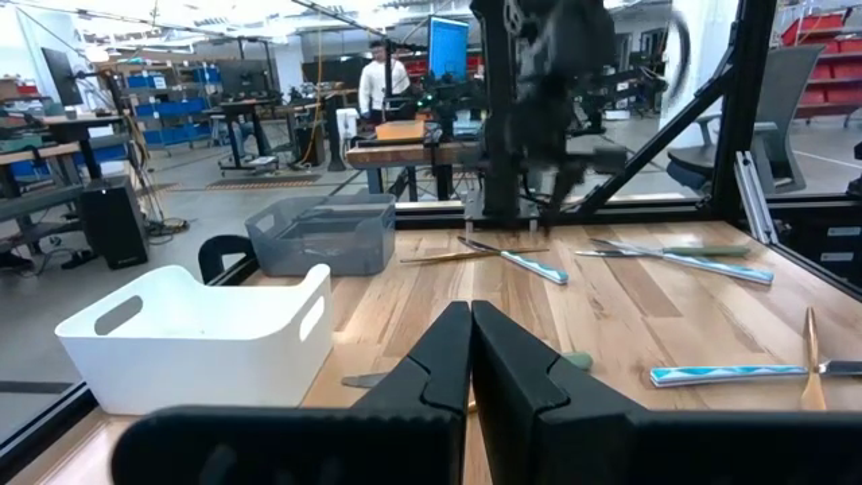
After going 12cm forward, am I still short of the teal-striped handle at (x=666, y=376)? Yes.
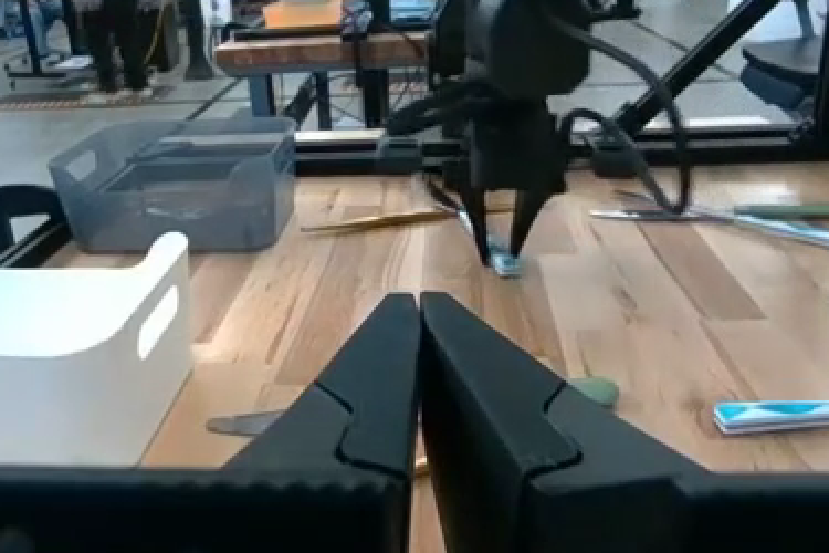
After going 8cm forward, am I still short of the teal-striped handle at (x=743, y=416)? Yes.
